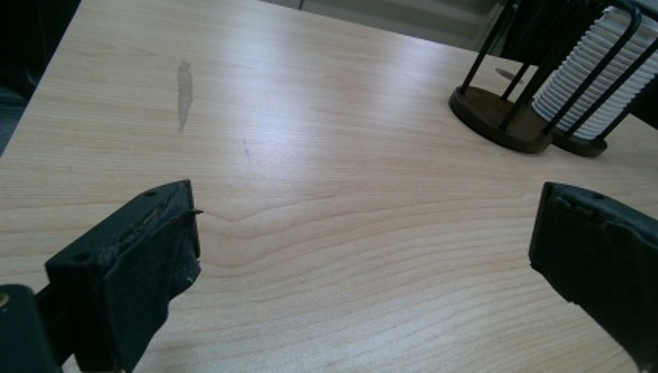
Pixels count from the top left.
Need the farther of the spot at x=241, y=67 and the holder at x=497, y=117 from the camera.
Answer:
holder at x=497, y=117
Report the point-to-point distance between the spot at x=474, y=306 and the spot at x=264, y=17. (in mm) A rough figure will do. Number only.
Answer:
358
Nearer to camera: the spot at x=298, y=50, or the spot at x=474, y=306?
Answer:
spot at x=474, y=306
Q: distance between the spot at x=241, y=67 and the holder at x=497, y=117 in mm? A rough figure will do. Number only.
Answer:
247
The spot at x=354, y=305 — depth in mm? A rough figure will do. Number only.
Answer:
144
